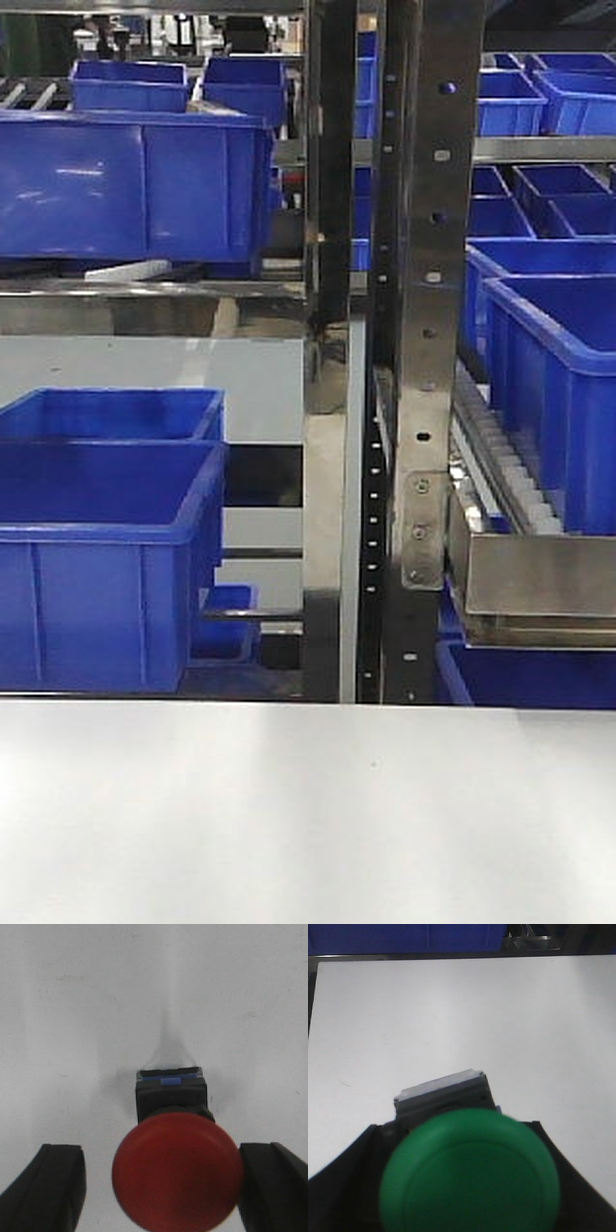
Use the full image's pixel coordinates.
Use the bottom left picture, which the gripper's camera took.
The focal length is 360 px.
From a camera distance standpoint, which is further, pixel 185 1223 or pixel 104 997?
pixel 104 997

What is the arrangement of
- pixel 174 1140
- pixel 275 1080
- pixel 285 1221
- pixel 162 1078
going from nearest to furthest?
pixel 285 1221 → pixel 174 1140 → pixel 162 1078 → pixel 275 1080

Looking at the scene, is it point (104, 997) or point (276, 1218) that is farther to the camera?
point (104, 997)

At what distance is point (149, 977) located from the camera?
16.8 centimetres

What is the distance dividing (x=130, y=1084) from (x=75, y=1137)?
40 millimetres

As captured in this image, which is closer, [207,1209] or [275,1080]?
[207,1209]

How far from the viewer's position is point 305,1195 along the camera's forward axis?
0.09 meters

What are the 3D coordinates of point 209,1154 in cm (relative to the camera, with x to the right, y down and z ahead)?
(1.6, 2.2, 10.4)

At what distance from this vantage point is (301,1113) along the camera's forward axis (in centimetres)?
18.8

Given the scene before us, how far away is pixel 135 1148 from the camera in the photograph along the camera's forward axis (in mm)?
105

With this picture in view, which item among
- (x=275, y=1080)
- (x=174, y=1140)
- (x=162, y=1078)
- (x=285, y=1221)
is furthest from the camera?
(x=275, y=1080)

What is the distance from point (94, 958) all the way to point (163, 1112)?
78 millimetres

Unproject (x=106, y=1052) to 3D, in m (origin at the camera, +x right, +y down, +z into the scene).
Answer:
(-0.023, -0.013, 0.176)

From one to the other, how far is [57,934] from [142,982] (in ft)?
0.14

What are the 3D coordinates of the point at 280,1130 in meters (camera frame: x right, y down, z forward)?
(0.066, 0.028, 0.190)

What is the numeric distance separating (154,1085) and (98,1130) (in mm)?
53

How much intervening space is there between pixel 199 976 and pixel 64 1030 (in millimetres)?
69

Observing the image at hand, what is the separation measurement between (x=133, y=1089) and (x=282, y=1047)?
0.255 feet

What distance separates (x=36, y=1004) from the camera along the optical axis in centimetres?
16.9

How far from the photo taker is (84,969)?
166mm

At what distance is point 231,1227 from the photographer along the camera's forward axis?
206mm

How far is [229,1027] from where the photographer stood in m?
0.18

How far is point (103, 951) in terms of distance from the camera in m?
0.16
